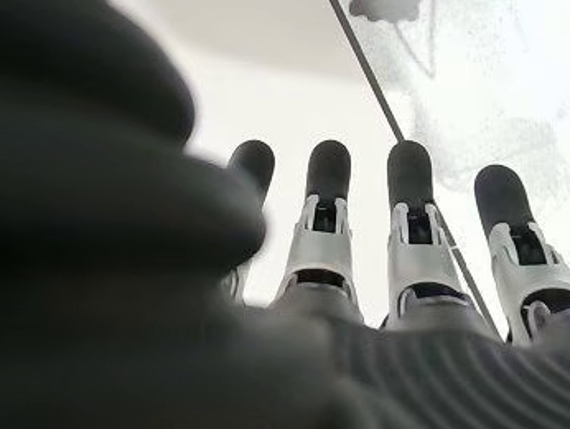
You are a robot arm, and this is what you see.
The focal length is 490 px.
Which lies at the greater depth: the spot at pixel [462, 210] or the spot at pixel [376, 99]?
spot at pixel [462, 210]
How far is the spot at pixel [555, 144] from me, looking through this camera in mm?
546
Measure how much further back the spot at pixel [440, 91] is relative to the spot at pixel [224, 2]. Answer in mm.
240
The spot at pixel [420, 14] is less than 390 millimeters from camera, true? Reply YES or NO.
NO.
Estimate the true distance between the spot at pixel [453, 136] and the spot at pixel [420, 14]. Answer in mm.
156
